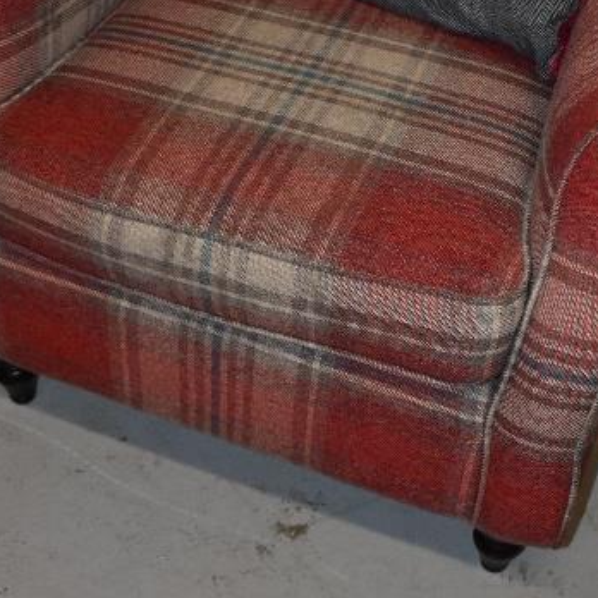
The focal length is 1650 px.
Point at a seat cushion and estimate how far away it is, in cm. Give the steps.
Pixel: (280, 165)
Edges: (2, 109), (523, 217)
Size in pixels = √((523 − 2)² + (217 − 109)²) = 532 px
Real size ≈ 55.3 cm
Depth = focal length × real size ÷ size in pixels = 1650 × 55.3 ÷ 532 = 171.5 cm
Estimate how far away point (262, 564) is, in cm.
185.1
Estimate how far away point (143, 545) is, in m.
1.86
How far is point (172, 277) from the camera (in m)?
1.68
